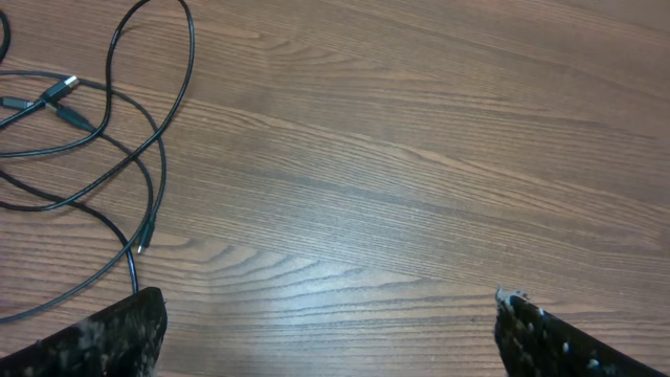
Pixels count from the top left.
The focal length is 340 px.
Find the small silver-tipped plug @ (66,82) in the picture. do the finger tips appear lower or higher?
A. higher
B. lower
B. lower
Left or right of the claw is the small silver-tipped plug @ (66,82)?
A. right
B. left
B. left
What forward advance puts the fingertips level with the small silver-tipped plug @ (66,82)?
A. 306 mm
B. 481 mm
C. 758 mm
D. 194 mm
A. 306 mm
